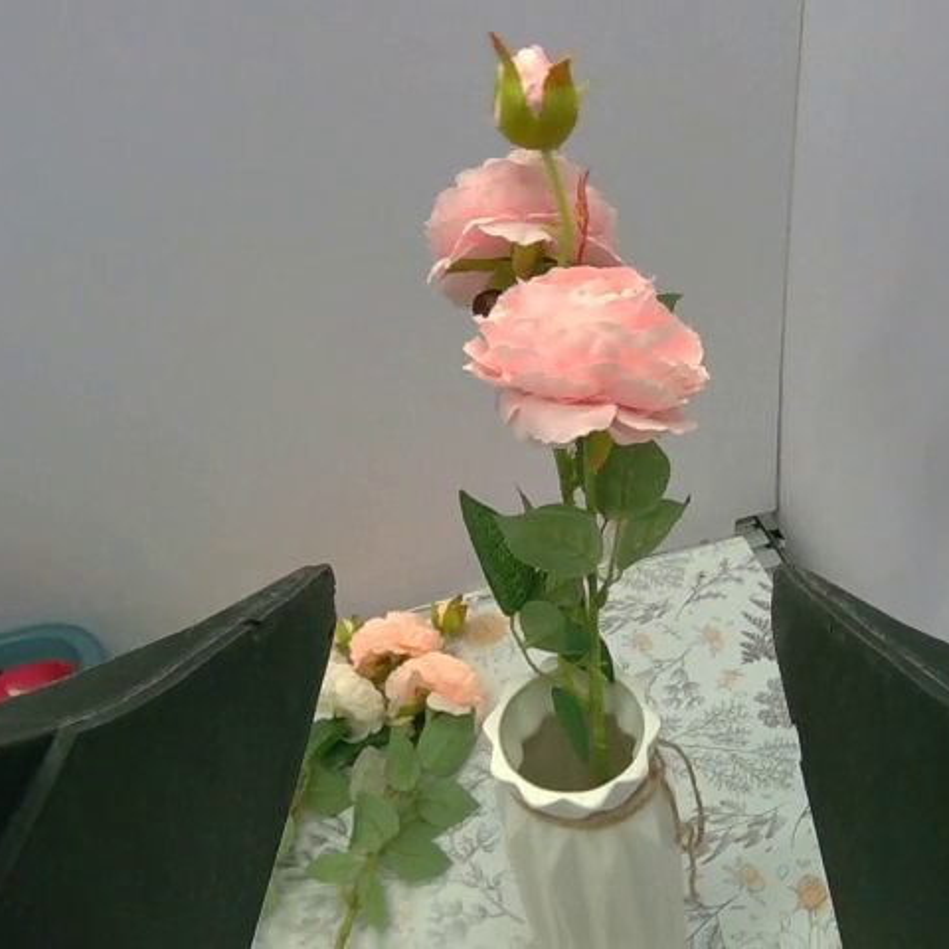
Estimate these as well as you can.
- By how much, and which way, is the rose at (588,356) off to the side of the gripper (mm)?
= right by 10
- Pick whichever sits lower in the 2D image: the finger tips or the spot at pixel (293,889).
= the spot at pixel (293,889)
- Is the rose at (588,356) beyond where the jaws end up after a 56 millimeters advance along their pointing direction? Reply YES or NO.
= YES
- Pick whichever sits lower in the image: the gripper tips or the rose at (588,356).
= the gripper tips
